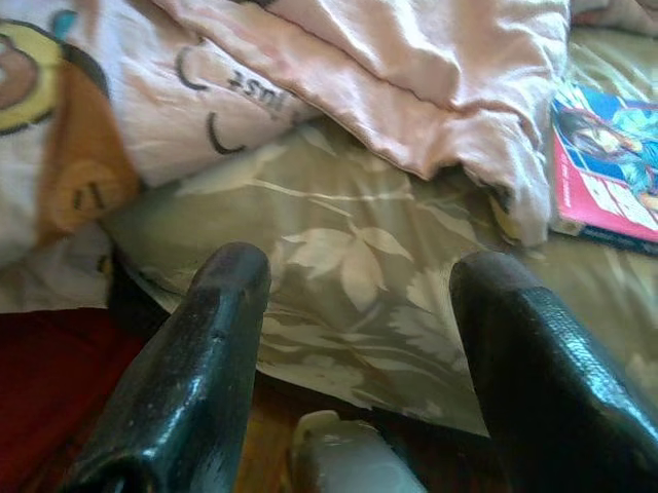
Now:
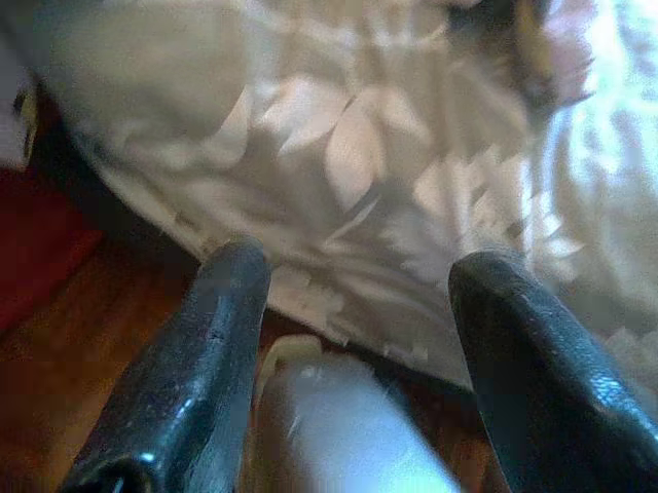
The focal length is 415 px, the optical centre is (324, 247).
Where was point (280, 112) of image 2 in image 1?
[304, 253]
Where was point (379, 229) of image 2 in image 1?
[386, 320]
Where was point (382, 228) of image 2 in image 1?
[388, 319]
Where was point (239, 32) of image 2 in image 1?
[269, 203]
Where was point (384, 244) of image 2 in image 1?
[390, 330]
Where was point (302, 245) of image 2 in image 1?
[327, 338]
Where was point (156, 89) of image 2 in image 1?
[213, 247]
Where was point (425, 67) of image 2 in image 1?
[400, 210]
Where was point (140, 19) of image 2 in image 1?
[200, 204]
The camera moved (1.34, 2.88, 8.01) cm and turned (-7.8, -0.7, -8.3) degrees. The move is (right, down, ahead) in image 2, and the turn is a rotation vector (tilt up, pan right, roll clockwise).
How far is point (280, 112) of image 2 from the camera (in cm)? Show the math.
In image 1: (304, 253)
Lens distortion: small
Corrected for the turn = (304, 253) rotated by (7.8, 0.7, 8.3) degrees = (312, 194)
Shift in y = 194 - 112 = 82 px
Pixels from centre = 194 - 247 = -53 px
Depth = (focal length * move down - pixels from centre * move ahead) / shift = (415 * 2.88 - (-53) * 8.01) / 82 = (1195.2 - (-424.53)) / 82 = 1619.73 / 82 = 19.8 cm
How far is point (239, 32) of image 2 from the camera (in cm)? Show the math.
In image 1: (269, 203)
Lens distortion: small
Corrected for the turn = (269, 203) rotated by (7.8, 0.7, 8.3) degrees = (284, 138)
Shift in y = 138 - 32 = 106 px
Pixels from centre = 138 - 247 = -109 px
Depth = (focal length * move down - pixels from centre * move ahead) / shift = (415 * 2.88 - (-109) * 8.01) / 106 = (1195.2 - (-873.09)) / 106 = 2068.29 / 106 = 19.5 cm
